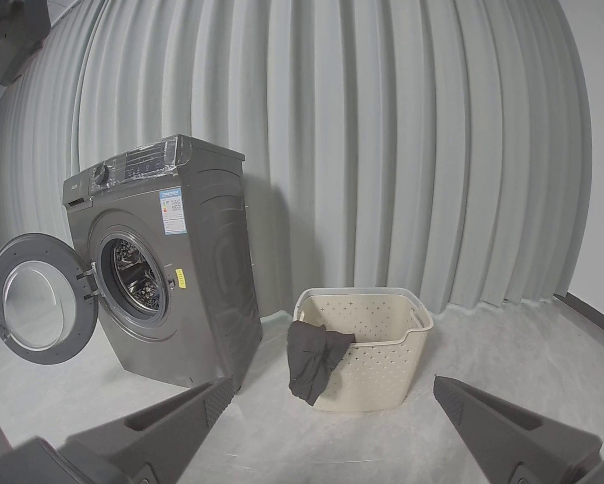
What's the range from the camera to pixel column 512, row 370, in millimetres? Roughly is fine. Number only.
552

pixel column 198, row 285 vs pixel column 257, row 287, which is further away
pixel column 257, row 287

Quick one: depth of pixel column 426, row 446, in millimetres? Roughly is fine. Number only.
388

